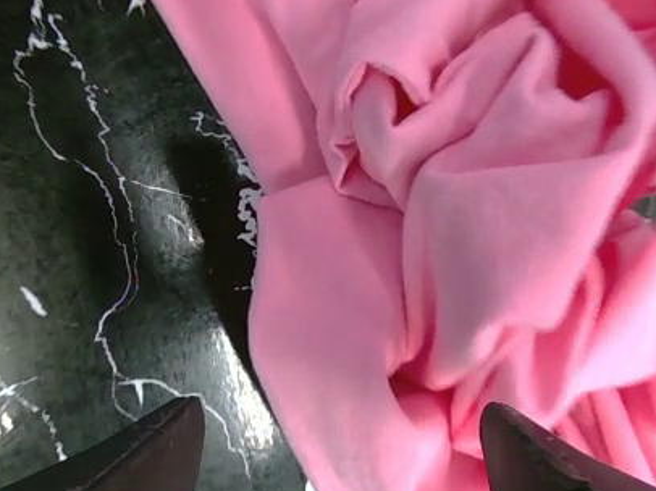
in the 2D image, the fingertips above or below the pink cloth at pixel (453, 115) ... below
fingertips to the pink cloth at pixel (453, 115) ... 75 mm
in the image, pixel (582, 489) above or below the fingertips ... below
